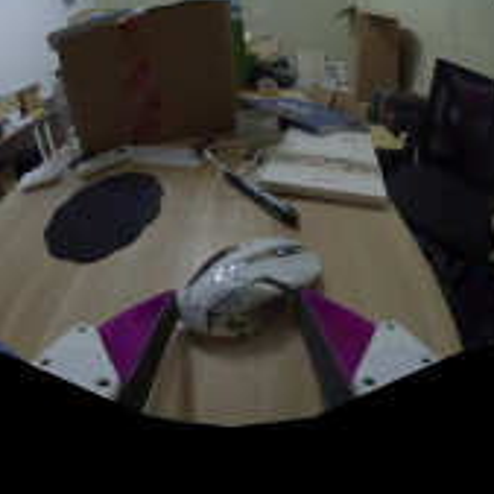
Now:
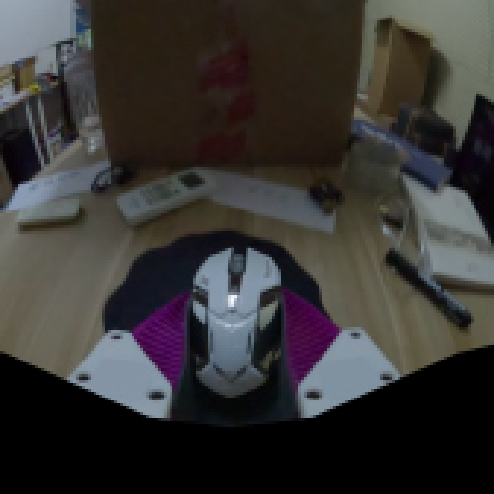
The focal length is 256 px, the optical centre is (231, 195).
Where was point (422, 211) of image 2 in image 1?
[283, 146]
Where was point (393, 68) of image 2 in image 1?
[363, 55]
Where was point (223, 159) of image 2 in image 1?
[148, 138]
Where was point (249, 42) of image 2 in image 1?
[147, 58]
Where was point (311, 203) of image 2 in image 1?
[192, 153]
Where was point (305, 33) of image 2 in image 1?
[182, 42]
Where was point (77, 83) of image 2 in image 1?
[61, 103]
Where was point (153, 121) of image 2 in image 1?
[102, 119]
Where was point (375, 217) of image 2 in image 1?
[236, 155]
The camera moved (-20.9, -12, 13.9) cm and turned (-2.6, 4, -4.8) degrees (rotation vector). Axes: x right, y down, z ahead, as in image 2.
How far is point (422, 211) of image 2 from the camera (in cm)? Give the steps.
In image 1: (283, 146)
Lens distortion: too large to triangulate
Estimated depth ≈ 29.3 cm
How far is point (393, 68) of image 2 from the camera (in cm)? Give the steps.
In image 1: (363, 55)
Lens distortion: too large to triangulate
Estimated depth ≈ 144.9 cm
